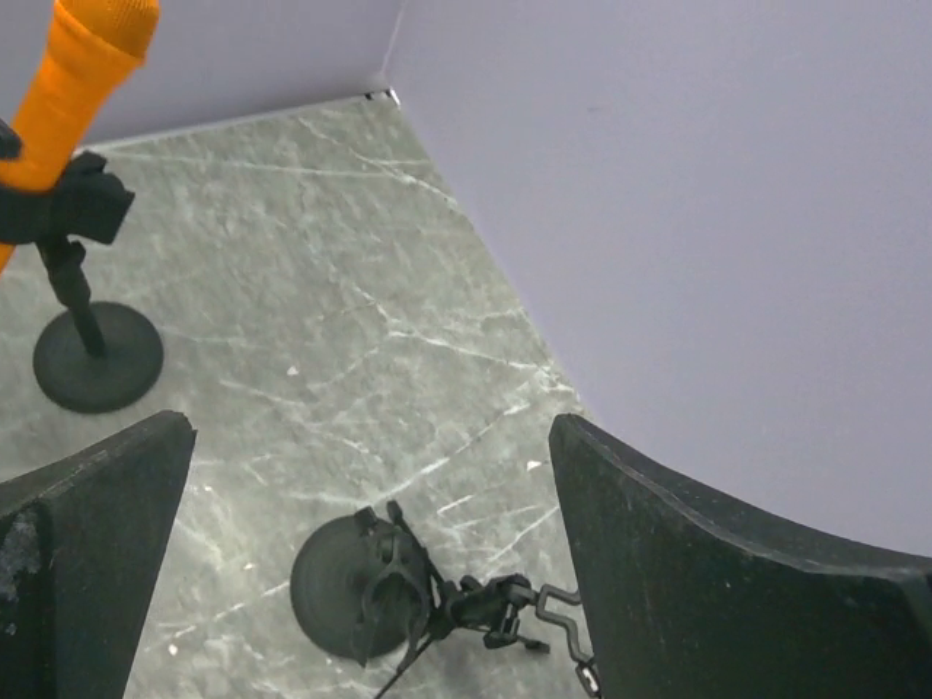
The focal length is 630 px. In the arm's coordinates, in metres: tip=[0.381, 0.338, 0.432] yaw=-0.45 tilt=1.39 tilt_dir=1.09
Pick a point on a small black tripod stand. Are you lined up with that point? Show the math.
Small black tripod stand: pixel (374, 583)
Going straight down, the gripper lands at: (284, 622)
Error right in the image ≈ 0.042 m
Error up in the image ≈ 0.003 m
Image right, in the arm's axes = (cos(yaw), sin(yaw)) = (cos(-0.45), sin(-0.45)) = (0.900, -0.435)
Image up, in the arm's axes = (-sin(yaw), cos(yaw)) = (0.435, 0.900)
Move = error right × image right + error up × image up = 0.042 × (0.900, -0.435) + 0.003 × (0.435, 0.900) = (0.039, -0.016) m
New position = tip + move = (0.381, 0.338) + (0.039, -0.016) = (0.420, 0.322) m
Length of the move = √(0.039² + (-0.016)²) = 0.042 m
Lined up (within 0.02 m)? 0.042 ≥ 0.02, so no
